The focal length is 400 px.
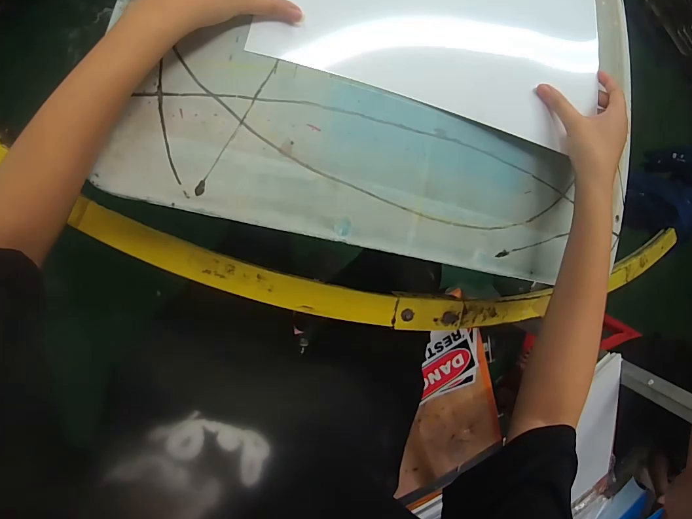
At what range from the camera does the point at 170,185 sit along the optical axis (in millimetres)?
285

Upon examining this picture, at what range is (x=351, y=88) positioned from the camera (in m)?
0.31

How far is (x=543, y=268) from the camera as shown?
397 millimetres

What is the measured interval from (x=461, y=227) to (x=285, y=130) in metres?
0.18

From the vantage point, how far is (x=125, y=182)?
274mm

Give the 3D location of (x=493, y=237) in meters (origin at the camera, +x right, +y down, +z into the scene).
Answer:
(0.145, -0.018, 0.374)

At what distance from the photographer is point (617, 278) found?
2.094 feet

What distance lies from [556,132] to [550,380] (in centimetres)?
23.0

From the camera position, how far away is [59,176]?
0.685 ft

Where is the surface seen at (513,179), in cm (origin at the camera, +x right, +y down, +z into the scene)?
(16.8, -7.3, 36.7)

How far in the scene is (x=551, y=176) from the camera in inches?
15.09

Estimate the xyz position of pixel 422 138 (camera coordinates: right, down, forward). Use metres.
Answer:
(0.070, -0.103, 0.335)

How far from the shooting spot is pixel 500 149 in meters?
0.36

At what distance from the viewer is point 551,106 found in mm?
336
